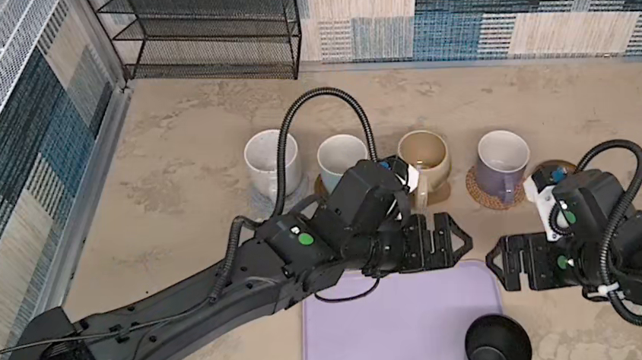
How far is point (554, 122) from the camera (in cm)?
112.5
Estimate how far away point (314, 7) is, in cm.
115.4
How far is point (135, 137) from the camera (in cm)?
112.5
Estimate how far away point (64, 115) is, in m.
1.061
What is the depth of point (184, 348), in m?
0.487
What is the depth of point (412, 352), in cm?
84.4
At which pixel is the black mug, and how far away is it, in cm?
(498, 348), 83.8 cm
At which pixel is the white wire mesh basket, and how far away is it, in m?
(0, 20), 0.814 m
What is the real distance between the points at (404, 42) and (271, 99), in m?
0.302
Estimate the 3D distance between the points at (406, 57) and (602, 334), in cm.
66.5
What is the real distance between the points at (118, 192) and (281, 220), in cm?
58.7
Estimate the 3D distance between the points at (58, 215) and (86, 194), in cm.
6.7
